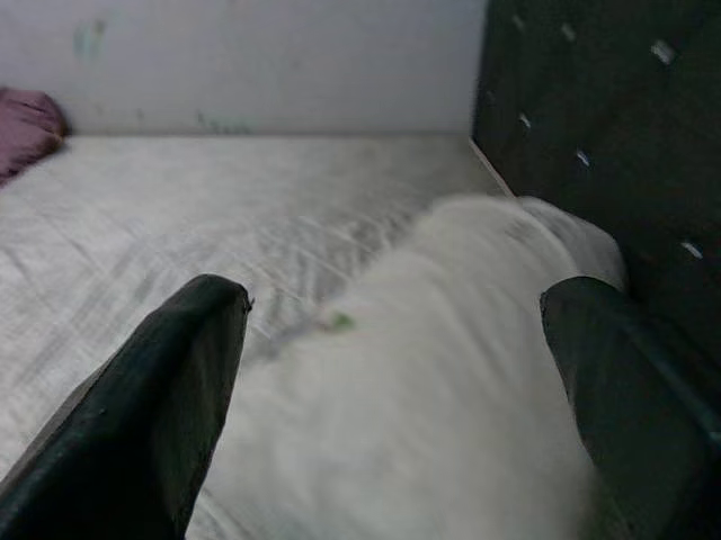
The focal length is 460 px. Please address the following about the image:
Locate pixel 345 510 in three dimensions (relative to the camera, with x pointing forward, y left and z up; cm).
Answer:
(33.2, 1.0, -17.8)

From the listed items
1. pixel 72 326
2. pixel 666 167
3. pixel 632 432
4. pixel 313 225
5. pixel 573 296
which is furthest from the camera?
pixel 313 225

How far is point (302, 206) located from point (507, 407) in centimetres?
73.7

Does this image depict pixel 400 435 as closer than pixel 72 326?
Yes

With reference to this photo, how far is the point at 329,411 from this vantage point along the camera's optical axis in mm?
379

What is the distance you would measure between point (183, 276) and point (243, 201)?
299 mm

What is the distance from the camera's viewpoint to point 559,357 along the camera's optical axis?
0.329 ft

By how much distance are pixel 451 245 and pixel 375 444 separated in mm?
271

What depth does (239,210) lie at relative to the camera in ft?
3.28

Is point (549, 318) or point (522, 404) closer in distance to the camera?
point (549, 318)

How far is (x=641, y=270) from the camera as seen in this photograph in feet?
2.00

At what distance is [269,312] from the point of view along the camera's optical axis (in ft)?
2.33

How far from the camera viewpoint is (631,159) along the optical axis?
0.63 metres

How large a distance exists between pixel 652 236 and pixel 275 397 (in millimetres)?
508

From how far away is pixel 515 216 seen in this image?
24.06 inches

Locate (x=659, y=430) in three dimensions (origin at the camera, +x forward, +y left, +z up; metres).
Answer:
(0.067, -0.044, -0.024)

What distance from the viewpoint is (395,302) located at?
470mm

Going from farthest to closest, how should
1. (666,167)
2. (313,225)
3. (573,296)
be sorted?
(313,225) > (666,167) > (573,296)

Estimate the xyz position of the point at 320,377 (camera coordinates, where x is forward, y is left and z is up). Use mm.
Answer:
(409, 35, -101)

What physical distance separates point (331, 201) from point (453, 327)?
0.66 m

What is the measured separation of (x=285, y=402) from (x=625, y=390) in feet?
1.17

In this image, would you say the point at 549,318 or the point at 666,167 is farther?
the point at 666,167

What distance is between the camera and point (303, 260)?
836mm
